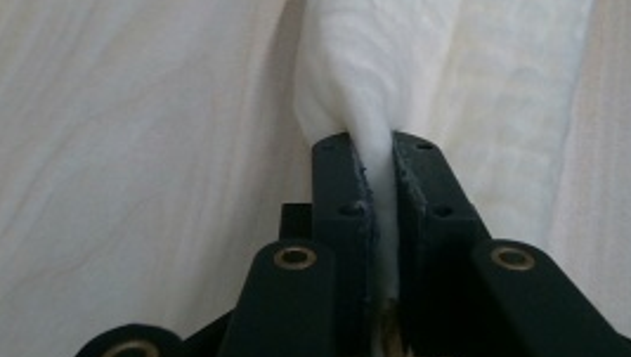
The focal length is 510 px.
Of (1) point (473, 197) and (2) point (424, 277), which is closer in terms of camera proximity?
(2) point (424, 277)

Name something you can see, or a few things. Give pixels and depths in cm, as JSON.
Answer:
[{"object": "cloth", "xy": [440, 39], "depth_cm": 12.0}]

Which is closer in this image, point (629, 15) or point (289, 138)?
point (289, 138)

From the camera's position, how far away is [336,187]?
0.084 metres

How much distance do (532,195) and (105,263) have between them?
0.304 ft

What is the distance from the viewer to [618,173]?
13.3 centimetres

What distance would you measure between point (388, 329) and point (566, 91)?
75 mm

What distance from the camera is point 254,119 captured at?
127mm

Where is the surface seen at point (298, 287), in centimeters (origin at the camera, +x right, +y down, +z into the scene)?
(-0.2, 1.4, 6.6)

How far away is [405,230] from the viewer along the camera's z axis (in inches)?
3.35

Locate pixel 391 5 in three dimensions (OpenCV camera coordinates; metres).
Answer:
(0.018, -0.040, 0.117)

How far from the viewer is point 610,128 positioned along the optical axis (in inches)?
5.39

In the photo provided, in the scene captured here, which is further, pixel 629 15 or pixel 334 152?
pixel 629 15

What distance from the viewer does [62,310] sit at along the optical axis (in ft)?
0.361

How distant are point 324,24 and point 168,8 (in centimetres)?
4.9

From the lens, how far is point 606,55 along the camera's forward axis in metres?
0.144

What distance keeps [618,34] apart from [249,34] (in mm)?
108

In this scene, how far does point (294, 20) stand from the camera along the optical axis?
0.137m
